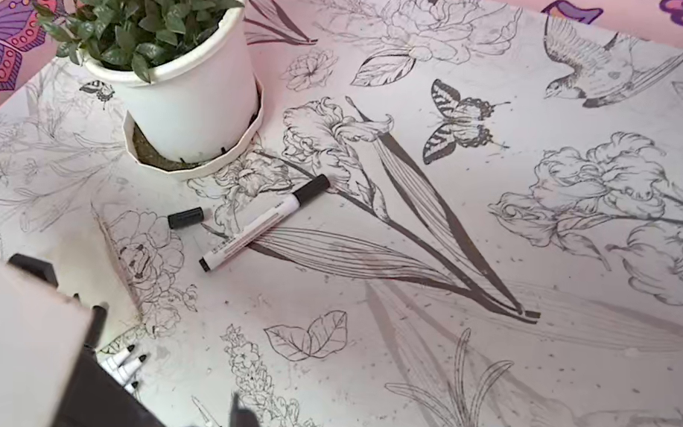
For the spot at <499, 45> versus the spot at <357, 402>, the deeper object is the spot at <499, 45>.
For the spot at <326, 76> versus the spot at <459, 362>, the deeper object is the spot at <326, 76>.
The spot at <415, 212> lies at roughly 46.7 cm from the camera.
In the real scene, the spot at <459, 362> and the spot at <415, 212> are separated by 11.7 cm, point to point.
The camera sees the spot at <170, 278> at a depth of 45.1 cm.
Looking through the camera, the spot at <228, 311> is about 43.3 cm away.
